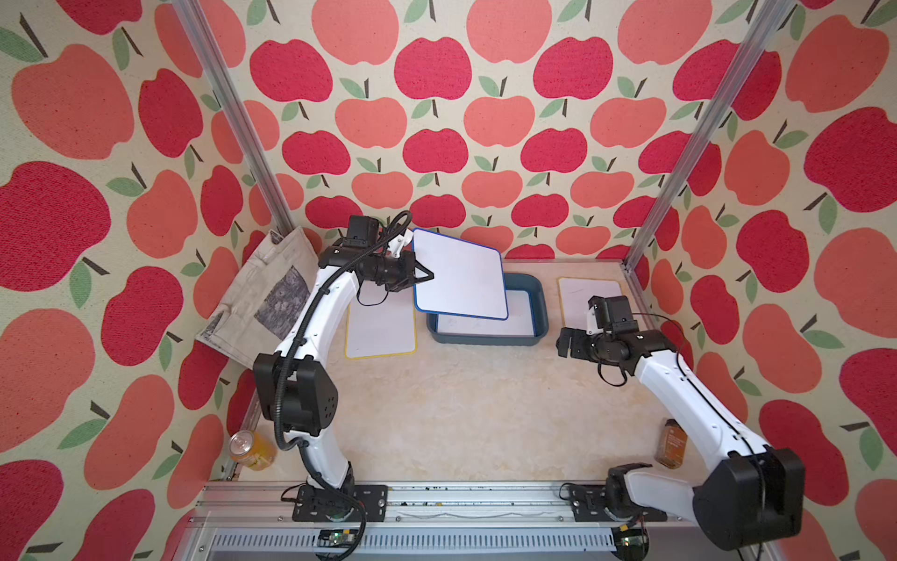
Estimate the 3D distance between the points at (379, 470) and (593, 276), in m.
0.91
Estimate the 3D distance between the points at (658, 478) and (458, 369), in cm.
52.0
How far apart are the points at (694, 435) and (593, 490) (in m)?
0.38
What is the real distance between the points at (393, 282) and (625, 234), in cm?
87.5
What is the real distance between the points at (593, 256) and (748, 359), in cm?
59.3
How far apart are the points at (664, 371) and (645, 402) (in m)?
0.46
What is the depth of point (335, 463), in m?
0.63
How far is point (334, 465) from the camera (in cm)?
62.5
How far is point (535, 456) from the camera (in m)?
0.82
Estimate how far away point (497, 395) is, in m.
0.92
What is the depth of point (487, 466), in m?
0.81
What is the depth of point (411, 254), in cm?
79.5
